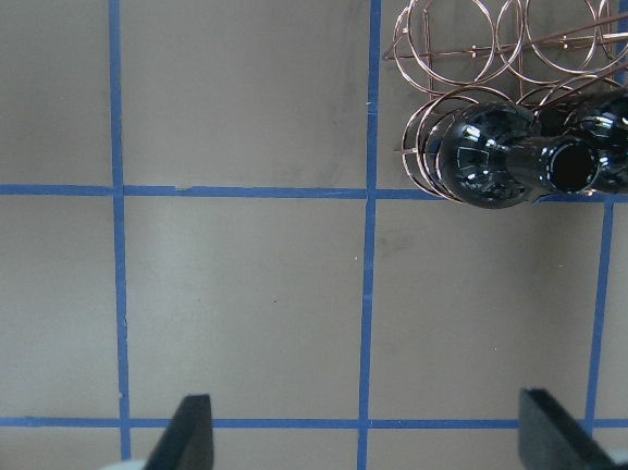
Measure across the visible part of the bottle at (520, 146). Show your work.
True size ≈ 6.4 cm
Edge pixels: (500, 207), (532, 113)
Apparent size = sqrt((532 - 500)^2 + (207 - 113)^2) = 99 px
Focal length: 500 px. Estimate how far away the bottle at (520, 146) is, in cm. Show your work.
Depth = focal length * true size / apparent size = 500 * 6.4 / 99 = 32.3 cm
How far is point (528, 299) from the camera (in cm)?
50.8
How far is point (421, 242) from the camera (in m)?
0.498
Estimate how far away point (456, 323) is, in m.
0.510
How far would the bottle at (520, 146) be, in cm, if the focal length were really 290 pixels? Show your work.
Depth = focal length * true size / apparent size = 290 * 6.4 / 99 = 18.7 cm
